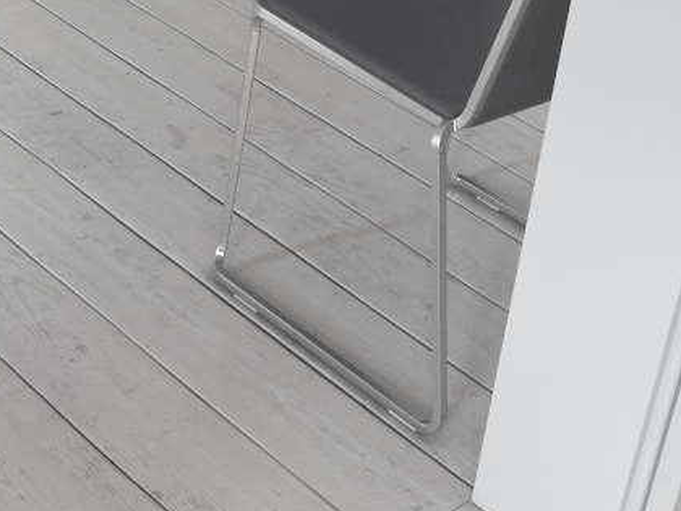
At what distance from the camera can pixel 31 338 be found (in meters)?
2.08

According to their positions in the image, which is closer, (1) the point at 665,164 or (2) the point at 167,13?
(1) the point at 665,164

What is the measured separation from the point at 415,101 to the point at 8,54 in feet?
4.10

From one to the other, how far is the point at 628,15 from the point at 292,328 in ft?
2.77

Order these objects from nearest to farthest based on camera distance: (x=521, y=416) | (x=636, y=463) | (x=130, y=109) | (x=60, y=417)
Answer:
1. (x=636, y=463)
2. (x=521, y=416)
3. (x=60, y=417)
4. (x=130, y=109)

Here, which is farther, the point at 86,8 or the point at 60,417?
the point at 86,8

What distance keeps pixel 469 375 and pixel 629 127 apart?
705 mm

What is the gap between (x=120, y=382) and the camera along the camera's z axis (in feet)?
6.61

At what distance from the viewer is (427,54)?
196cm

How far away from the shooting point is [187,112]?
8.87 ft

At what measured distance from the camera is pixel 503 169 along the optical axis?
104 inches

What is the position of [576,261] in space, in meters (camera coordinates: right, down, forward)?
(0.27, 0.01, 1.60)

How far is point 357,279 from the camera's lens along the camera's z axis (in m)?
2.29

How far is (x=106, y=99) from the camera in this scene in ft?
8.91

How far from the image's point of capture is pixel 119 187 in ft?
8.04

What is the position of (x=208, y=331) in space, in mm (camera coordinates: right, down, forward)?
(-193, 112, 2133)

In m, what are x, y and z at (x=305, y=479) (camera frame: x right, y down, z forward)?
(-0.04, 0.29, 1.88)

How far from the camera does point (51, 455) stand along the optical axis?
73.8 inches

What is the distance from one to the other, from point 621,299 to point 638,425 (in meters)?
0.15

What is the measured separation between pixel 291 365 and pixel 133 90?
88 centimetres

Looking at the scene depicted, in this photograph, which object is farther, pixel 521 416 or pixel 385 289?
pixel 385 289

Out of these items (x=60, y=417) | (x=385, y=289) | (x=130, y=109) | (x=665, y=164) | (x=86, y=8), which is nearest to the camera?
(x=665, y=164)

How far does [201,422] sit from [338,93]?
41.5 inches
